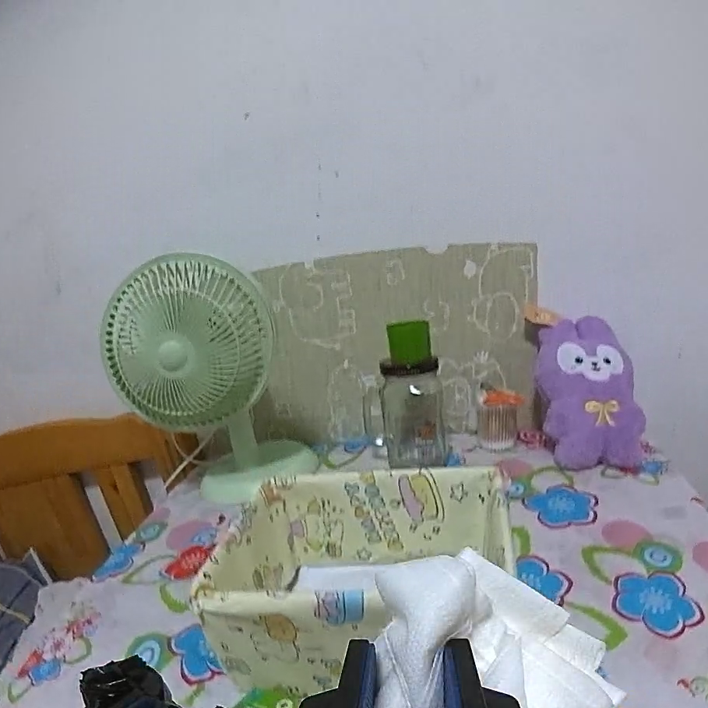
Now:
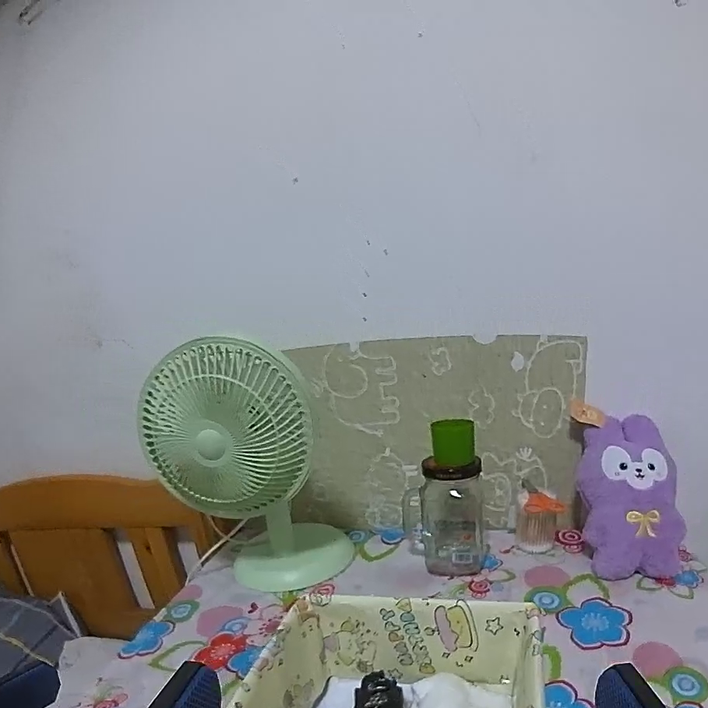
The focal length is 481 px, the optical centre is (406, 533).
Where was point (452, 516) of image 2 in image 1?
[412, 416]
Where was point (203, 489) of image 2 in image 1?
[166, 402]
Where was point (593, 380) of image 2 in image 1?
[544, 284]
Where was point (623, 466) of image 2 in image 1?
[578, 360]
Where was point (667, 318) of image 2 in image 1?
[616, 225]
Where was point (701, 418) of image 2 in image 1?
[655, 319]
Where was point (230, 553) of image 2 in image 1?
[196, 477]
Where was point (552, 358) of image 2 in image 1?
[503, 265]
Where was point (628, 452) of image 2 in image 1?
[582, 347]
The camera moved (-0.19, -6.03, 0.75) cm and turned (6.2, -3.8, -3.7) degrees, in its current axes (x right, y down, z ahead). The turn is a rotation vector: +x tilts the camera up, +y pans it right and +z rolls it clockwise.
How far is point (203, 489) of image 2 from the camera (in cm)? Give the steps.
Match in image 1: (166, 402)
Lens distortion: too large to triangulate
Depth by eye ≈ 50.3 cm
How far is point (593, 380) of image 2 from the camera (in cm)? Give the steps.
Match in image 1: (544, 284)
Lens distortion: too large to triangulate
Depth by eye ≈ 59.6 cm
